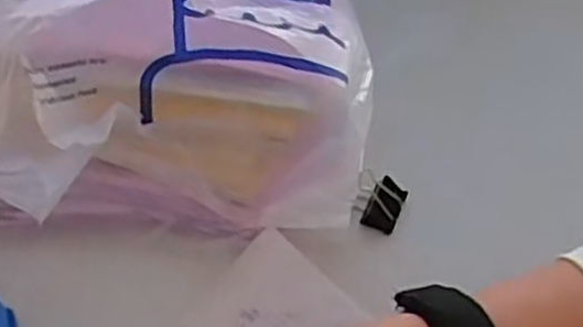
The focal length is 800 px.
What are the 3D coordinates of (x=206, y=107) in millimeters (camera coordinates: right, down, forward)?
(-53, -35, 496)

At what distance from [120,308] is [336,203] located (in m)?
0.141

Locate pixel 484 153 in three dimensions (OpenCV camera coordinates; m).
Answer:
(0.223, -0.012, 0.933)

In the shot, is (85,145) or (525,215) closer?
(85,145)

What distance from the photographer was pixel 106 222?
49.6cm

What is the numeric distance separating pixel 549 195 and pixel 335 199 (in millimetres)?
563

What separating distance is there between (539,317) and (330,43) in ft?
0.742

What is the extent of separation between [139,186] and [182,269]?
0.058 m

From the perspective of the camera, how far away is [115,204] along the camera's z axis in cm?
49.6

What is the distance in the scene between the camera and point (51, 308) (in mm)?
475

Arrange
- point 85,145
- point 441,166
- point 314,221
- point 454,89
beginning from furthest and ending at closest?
point 441,166
point 454,89
point 314,221
point 85,145

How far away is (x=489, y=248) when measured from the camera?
101.4 cm

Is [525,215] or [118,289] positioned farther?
[525,215]

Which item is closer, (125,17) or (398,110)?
(125,17)

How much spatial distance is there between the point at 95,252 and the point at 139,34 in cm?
13.5

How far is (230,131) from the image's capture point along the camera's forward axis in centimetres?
49.6

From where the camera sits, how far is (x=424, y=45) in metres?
0.795

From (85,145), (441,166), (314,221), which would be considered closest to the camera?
(85,145)

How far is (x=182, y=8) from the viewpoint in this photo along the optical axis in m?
0.469

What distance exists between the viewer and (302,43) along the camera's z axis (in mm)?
484

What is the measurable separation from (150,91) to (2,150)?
0.299 feet

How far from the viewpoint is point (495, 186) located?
966 mm

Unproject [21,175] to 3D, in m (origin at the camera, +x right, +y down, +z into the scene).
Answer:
(-0.150, 0.007, 0.444)
